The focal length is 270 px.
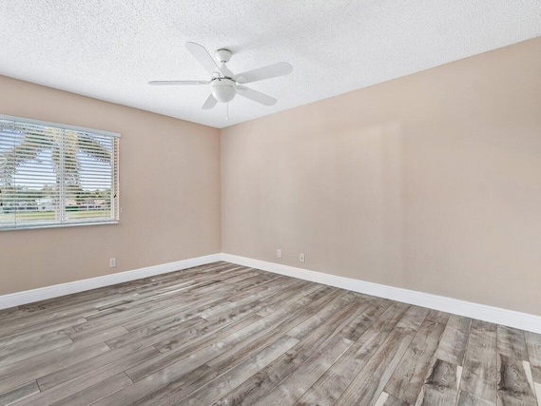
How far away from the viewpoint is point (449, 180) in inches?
116

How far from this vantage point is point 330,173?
382 cm

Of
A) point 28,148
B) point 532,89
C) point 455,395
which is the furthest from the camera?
point 28,148

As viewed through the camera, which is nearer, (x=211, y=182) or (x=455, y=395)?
(x=455, y=395)

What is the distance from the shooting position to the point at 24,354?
2.04 metres

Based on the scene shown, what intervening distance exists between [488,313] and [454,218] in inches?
37.4

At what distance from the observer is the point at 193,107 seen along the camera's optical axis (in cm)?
402

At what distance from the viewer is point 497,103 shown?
106 inches

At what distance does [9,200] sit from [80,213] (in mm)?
722

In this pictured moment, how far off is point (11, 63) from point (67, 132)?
887 mm

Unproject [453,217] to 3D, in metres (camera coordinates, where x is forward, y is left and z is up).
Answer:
(2.92, -1.89, -0.15)

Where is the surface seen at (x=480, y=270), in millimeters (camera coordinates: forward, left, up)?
(2781, -2067, -667)

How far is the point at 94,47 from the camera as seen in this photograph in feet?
7.82

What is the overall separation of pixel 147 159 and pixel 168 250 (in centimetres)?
151

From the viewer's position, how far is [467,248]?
2.85 m

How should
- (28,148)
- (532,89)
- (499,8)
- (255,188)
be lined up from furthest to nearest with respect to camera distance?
(255,188) > (28,148) > (532,89) > (499,8)

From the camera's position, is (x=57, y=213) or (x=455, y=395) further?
(x=57, y=213)

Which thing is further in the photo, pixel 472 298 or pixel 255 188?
pixel 255 188

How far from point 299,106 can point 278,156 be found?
32.3 inches

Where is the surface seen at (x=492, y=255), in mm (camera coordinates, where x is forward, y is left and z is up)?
(2722, -2138, -505)

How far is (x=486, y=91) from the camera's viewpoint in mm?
2735

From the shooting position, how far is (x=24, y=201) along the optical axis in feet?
9.80

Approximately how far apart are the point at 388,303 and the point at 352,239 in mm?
859
